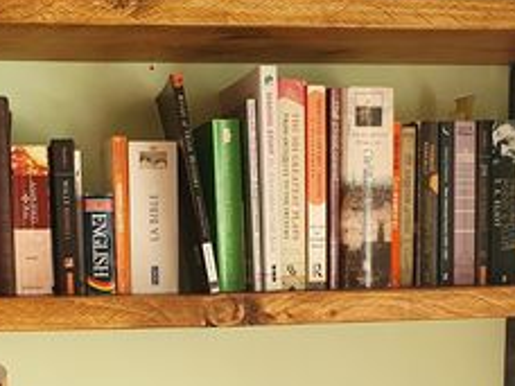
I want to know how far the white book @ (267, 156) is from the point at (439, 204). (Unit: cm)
about 22.7 centimeters
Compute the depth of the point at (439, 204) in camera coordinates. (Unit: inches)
about 82.2 inches
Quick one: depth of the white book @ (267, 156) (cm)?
about 201.0 centimeters
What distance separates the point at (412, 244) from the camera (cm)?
about 210.3 centimeters
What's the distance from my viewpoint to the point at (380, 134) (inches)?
about 81.1 inches
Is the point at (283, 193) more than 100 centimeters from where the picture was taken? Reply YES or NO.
YES
